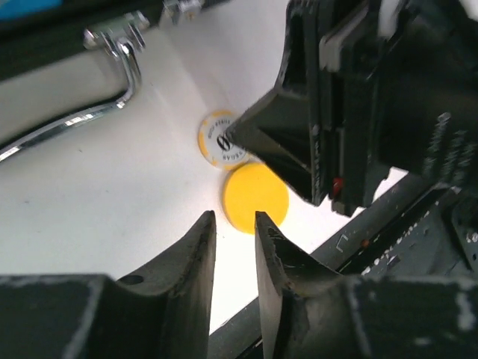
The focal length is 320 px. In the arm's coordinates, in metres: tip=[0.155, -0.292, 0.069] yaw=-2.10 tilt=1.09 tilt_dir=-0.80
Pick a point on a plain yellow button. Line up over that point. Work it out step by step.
Plain yellow button: pixel (256, 197)
Going straight down, the gripper lands at: (191, 221)
Offset right in the image ≈ 0.045 m
Offset up in the image ≈ 0.017 m
Image right, in the arm's axes = (cos(yaw), sin(yaw)) = (cos(-2.10), sin(-2.10)) = (-0.505, -0.863)
Image up, in the arm's axes = (-sin(yaw), cos(yaw)) = (0.863, -0.505)
Move = offset right * image right + offset up * image up = 0.045 * (-0.505, -0.863) + 0.017 * (0.863, -0.505) = (-0.008, -0.047) m
New position = tip + move = (0.155, -0.292) + (-0.008, -0.047) = (0.147, -0.339) m
Length of the move = sqrt((-0.008)^2 + (-0.047)^2) = 0.048 m
Lined up already (within 0.02 m)? 0.048 >= 0.02, so no
